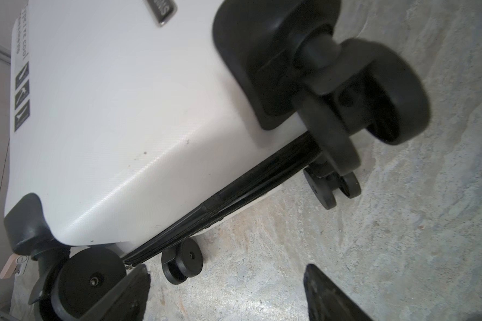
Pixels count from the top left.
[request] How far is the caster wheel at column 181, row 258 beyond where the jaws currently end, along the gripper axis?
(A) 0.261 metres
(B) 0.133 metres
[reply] (B) 0.133 metres
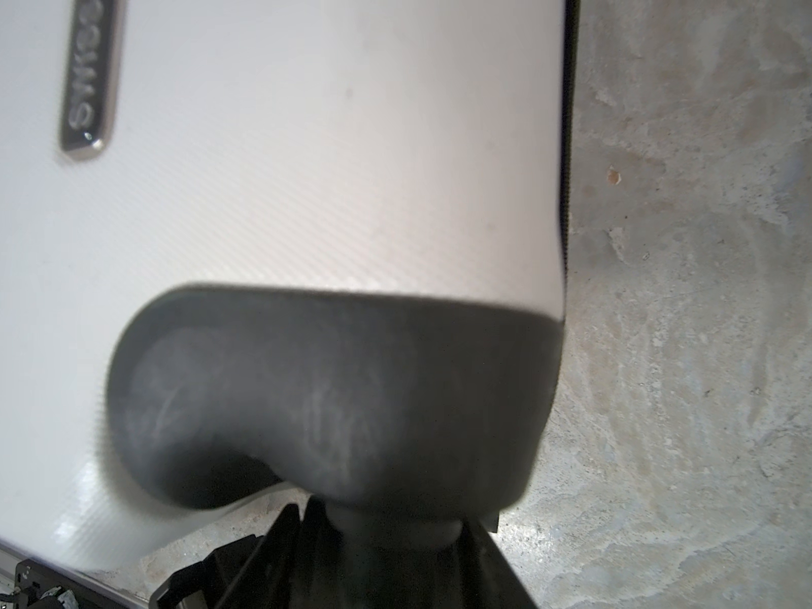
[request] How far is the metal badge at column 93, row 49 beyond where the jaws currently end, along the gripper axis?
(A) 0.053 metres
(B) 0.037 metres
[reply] (B) 0.037 metres
